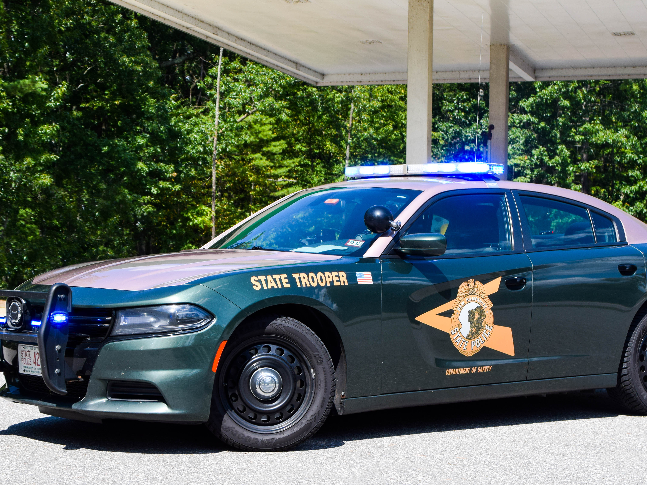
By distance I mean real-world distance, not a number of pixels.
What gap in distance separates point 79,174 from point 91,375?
31.4 metres

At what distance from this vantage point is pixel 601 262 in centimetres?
621

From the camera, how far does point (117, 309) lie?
470 centimetres

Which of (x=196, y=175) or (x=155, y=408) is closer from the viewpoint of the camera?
(x=155, y=408)

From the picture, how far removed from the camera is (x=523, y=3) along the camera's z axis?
1460 cm

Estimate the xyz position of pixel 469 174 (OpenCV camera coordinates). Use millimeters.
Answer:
(1070, -496, 6446)

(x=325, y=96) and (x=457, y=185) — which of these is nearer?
(x=457, y=185)

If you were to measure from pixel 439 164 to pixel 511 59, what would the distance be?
13.1 meters

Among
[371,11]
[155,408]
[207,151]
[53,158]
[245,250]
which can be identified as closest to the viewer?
[155,408]

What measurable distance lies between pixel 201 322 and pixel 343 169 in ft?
136

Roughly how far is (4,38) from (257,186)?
48.2 feet

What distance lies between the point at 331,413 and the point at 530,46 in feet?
45.5

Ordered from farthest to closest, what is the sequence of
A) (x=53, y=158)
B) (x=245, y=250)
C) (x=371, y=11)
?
(x=53, y=158) > (x=371, y=11) > (x=245, y=250)

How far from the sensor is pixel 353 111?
146 feet

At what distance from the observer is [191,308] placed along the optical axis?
4.74m

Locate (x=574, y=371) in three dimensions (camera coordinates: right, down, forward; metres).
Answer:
(1.73, 0.89, 6.07)

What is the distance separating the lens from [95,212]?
112ft

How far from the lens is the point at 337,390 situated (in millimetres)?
5223

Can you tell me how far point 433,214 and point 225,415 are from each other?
1.91m

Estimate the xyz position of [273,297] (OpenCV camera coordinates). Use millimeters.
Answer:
(-278, 307, 4933)

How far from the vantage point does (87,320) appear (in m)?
4.76

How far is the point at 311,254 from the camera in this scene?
18.0ft

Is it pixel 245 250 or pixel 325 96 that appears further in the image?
pixel 325 96
